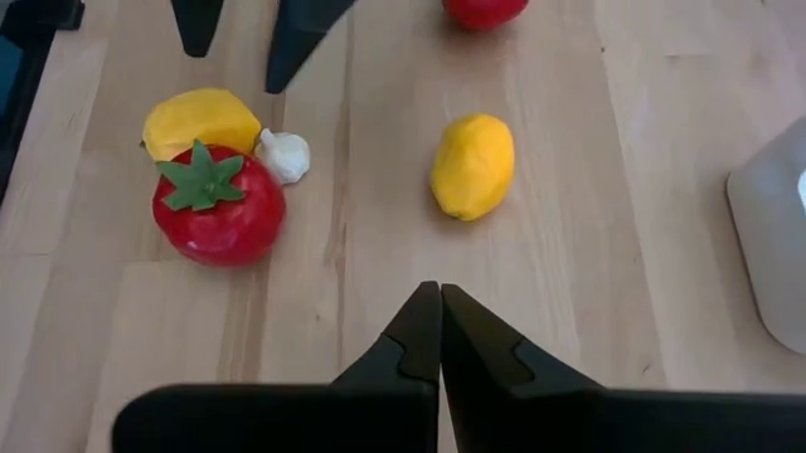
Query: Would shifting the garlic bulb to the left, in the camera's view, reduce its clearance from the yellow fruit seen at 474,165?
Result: no
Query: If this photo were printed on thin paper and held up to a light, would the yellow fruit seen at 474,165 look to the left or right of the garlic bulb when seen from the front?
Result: right
